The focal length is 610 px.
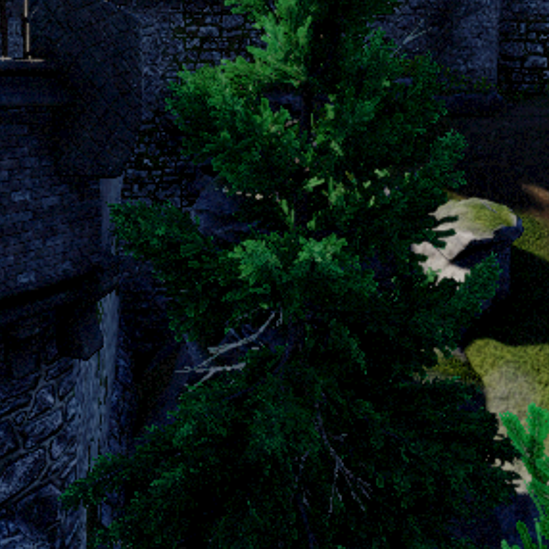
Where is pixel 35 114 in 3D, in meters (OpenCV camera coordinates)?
(-2.68, -1.79, 6.59)

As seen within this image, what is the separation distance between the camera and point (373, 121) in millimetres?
6819

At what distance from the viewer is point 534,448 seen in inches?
108

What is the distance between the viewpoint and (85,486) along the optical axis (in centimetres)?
710

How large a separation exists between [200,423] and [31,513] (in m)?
4.25

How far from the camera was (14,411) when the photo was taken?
7873 mm

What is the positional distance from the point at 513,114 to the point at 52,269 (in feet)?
68.1

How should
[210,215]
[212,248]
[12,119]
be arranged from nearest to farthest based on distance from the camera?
[12,119], [212,248], [210,215]

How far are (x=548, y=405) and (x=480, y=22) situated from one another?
1964 cm

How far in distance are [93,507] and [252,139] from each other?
9159 millimetres

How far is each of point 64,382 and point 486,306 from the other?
9968 mm

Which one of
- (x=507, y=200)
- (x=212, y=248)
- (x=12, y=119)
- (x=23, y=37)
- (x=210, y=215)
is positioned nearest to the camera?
(x=12, y=119)

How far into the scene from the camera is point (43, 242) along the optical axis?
7.07 meters

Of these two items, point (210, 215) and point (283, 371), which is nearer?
point (283, 371)

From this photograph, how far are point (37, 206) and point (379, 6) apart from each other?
4.55 metres

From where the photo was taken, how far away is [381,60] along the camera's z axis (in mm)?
6373

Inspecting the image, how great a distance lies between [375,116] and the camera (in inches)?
267

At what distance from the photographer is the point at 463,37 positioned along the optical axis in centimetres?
2734

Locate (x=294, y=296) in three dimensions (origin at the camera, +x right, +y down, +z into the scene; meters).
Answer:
(0.19, 0.22, 6.57)

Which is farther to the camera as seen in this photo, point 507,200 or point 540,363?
point 507,200

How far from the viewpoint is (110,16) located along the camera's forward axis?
6.57 meters

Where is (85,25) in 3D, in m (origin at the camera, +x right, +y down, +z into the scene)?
(-2.10, -2.75, 6.55)
